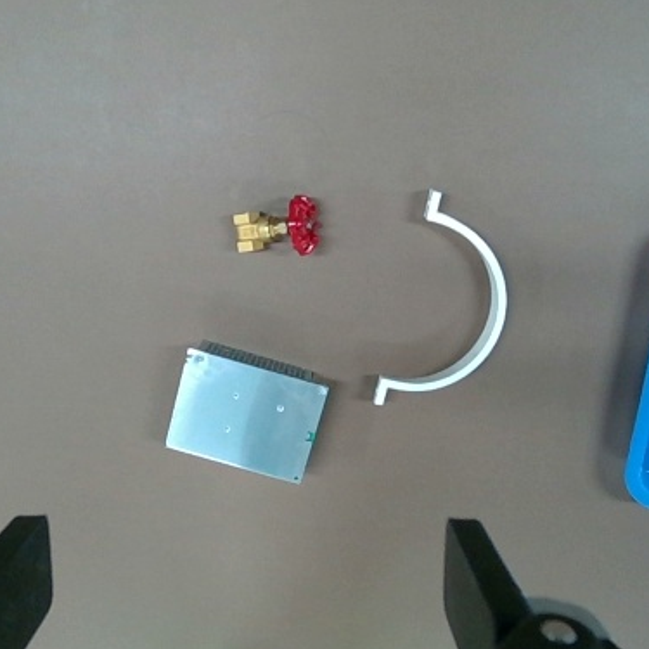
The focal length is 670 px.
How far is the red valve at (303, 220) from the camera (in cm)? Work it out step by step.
Real size ≈ 5.0 cm
Edge pixels: (303, 196), (303, 255)
Size in pixels = 255 − 196 = 59 px
Depth = focal length × real size ÷ size in pixels = 670 × 5.0 ÷ 59 = 56.8 cm
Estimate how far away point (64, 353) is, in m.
0.646
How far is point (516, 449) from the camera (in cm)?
63.4
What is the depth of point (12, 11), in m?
0.589
